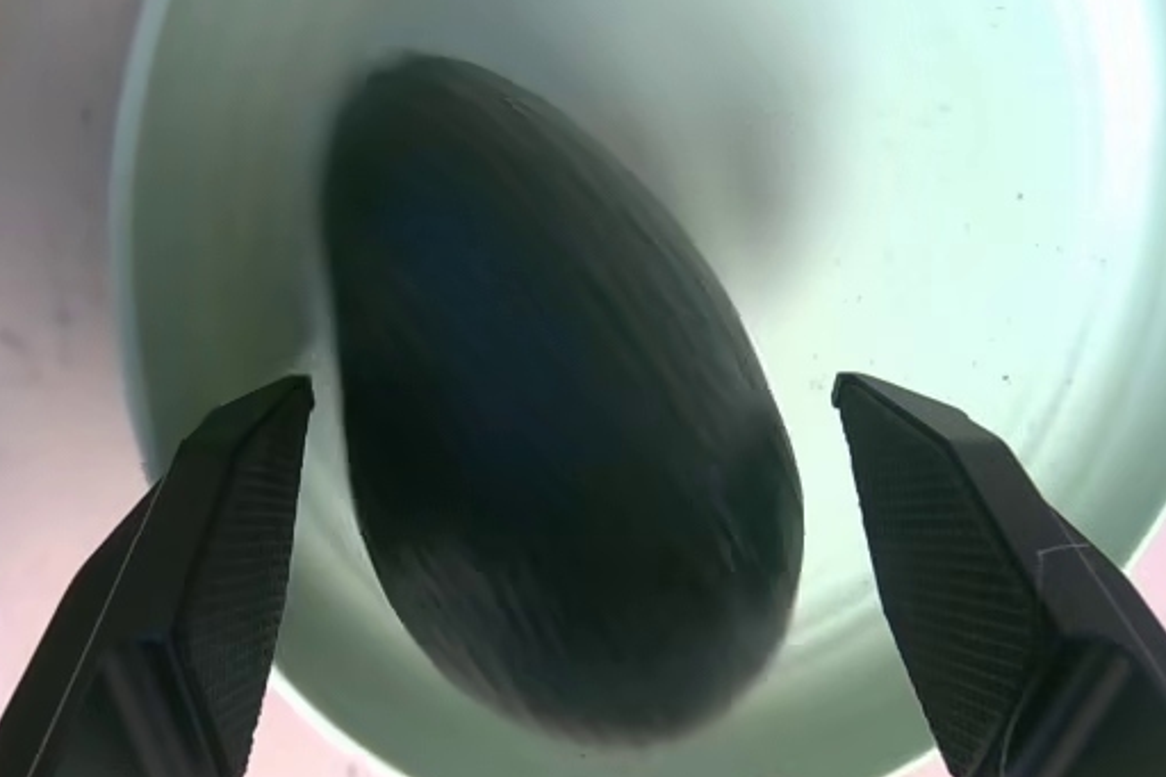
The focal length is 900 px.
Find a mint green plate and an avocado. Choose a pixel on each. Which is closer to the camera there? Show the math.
Mint green plate: pixel (1060, 80), depth ≈ 14.6 cm
Avocado: pixel (561, 465), depth ≈ 9.1 cm
Comparison: 9.1 < 14.6
Closer: avocado
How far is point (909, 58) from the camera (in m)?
0.14
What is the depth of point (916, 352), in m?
0.15
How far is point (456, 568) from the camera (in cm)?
9.6
